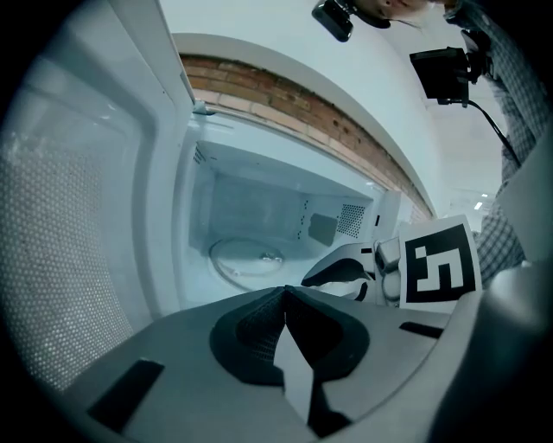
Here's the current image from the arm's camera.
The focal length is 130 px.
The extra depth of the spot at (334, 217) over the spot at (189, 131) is 21.1 centimetres.
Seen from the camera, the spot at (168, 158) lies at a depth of 7.2 centimetres.
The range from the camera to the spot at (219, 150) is 12.4 centimetres.
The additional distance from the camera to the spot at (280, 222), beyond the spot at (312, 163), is 28.0 centimetres.
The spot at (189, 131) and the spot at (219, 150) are 3.8 centimetres apart.
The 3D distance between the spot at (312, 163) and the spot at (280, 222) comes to 29.3 centimetres.
